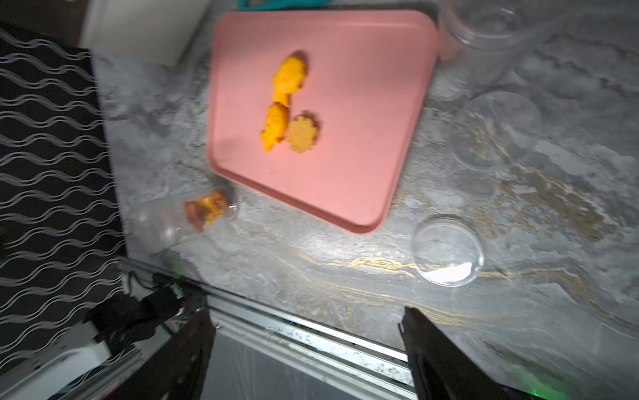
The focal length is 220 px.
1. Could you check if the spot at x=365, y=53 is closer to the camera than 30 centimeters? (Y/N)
Y
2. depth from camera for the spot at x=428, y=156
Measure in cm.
Its depth is about 23.3 centimeters.
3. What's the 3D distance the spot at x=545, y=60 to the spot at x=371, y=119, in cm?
Close to 14.4 centimeters.
